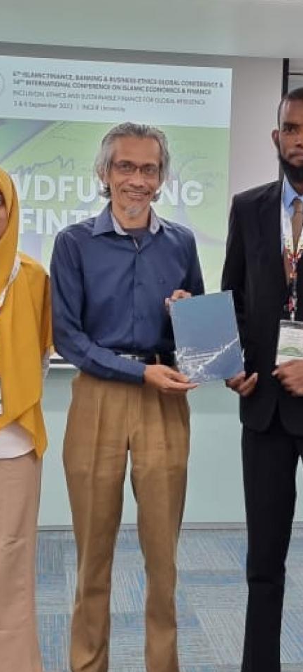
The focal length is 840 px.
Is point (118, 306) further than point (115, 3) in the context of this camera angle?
No

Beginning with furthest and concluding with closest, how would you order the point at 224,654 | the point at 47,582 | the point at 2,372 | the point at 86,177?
1. the point at 86,177
2. the point at 47,582
3. the point at 224,654
4. the point at 2,372

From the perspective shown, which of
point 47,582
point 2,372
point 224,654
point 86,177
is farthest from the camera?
point 86,177

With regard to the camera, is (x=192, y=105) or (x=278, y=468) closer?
(x=278, y=468)

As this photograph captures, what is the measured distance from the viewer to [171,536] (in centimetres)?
231

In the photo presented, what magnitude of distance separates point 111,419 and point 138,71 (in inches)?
101

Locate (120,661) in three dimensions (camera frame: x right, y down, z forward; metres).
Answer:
(-0.11, 1.14, 2.90)

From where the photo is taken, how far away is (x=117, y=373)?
2.17 metres

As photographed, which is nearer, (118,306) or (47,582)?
(118,306)

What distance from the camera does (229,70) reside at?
14.2 feet

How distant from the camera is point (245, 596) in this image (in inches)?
142

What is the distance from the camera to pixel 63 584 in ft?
12.1

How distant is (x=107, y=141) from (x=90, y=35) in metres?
1.91

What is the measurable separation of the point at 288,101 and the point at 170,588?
1.33m

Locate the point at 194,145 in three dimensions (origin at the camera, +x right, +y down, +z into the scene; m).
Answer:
(0.22, -0.97, 4.36)

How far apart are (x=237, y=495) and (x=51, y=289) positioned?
261cm

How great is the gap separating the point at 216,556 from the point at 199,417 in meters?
0.76

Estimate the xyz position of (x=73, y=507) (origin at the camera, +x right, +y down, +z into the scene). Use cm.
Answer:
(-22, 48, 233)

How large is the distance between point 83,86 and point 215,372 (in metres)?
2.60

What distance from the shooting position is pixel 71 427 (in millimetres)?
2290

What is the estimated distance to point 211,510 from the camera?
4.57 m

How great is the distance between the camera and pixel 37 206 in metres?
4.34

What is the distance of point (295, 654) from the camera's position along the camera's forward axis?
298 cm
